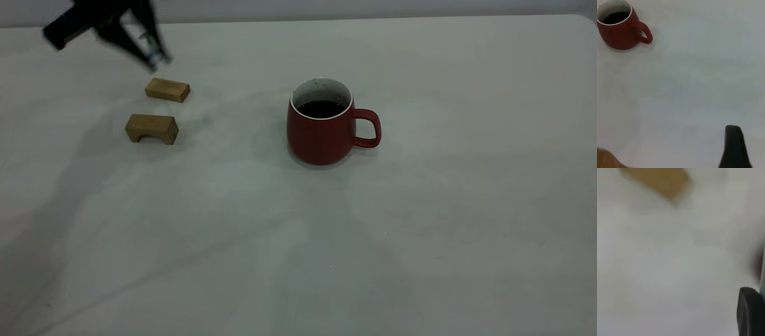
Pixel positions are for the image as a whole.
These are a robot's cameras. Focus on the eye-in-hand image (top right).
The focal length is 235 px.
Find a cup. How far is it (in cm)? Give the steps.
Position in the image: (617, 30)
Endpoints: (603, 40), (636, 15)
Size in pixels = √((636 − 603)² + (40 − 15)²) = 41 px
Physical size ≈ 9.6 cm
Distance = focal length × physical size / size in pixels = 235 × 9.6 / 41 = 55.0 cm
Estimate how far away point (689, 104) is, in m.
0.498
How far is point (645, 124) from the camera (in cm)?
47.6
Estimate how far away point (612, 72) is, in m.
0.535
